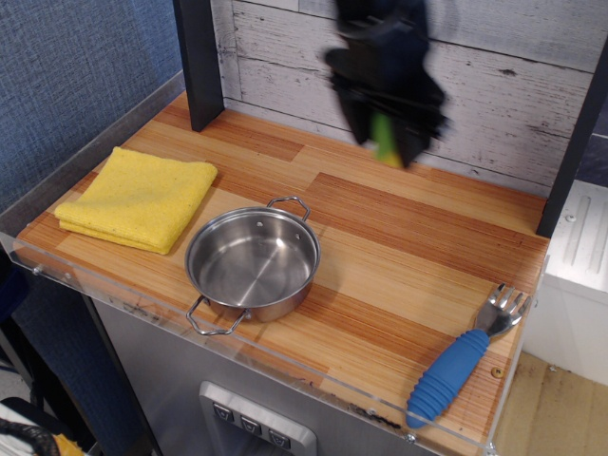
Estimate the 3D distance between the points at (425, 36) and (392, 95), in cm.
4.3
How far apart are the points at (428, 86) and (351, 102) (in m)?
0.063
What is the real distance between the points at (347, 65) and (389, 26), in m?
0.064
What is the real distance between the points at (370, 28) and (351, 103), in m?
0.075
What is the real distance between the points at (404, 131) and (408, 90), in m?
0.027
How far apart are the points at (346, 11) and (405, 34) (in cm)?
4.2
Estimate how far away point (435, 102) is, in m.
0.349
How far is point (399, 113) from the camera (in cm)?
37.7
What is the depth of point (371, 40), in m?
0.332
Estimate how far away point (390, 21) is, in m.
0.332
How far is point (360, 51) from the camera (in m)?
0.353
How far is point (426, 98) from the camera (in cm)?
35.3
